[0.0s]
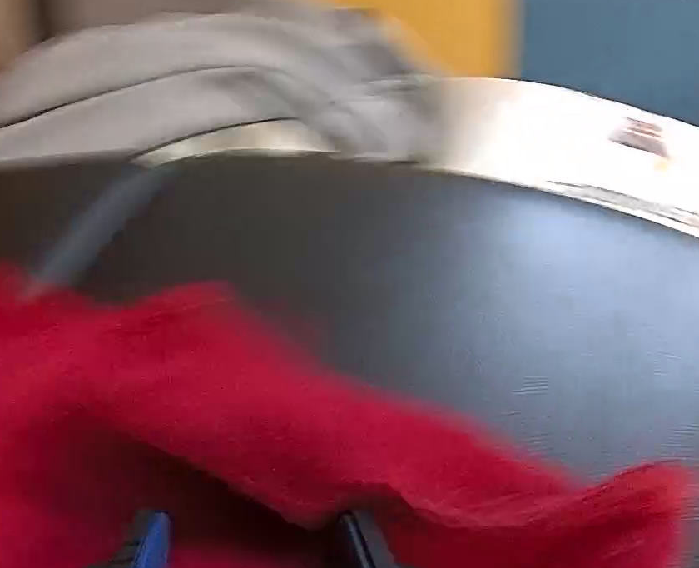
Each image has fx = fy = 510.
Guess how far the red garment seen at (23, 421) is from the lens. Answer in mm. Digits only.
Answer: 134
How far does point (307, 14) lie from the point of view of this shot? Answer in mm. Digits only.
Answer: 643
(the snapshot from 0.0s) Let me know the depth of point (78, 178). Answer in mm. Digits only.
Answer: 345
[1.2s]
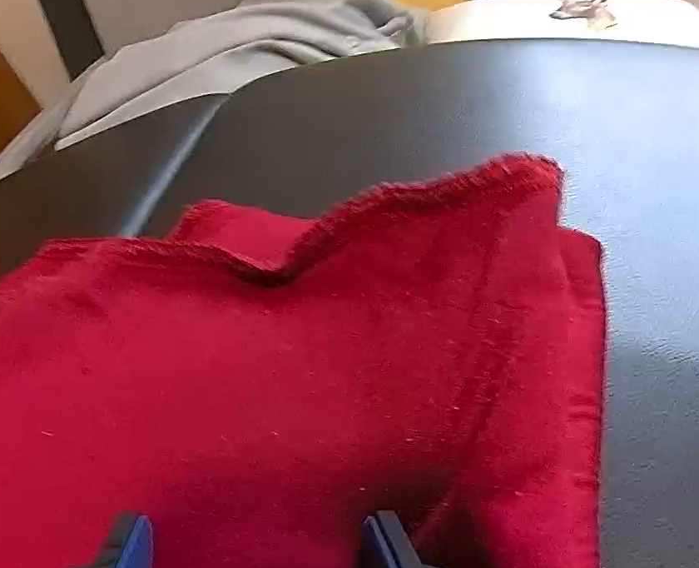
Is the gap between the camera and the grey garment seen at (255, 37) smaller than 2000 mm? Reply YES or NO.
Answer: YES
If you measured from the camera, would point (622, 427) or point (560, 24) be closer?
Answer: point (622, 427)
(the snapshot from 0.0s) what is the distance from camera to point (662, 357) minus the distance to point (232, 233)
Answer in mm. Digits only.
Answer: -71
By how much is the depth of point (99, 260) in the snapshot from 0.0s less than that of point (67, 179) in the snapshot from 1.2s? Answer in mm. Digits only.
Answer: 198
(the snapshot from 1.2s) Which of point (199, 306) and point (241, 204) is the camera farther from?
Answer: point (241, 204)
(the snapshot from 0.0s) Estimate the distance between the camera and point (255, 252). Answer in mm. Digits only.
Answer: 256
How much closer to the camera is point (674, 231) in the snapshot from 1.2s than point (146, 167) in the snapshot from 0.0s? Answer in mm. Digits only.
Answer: 135
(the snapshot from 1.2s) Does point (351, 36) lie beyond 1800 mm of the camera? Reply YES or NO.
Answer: NO
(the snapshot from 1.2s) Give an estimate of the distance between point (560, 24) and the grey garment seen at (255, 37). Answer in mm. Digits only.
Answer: 442
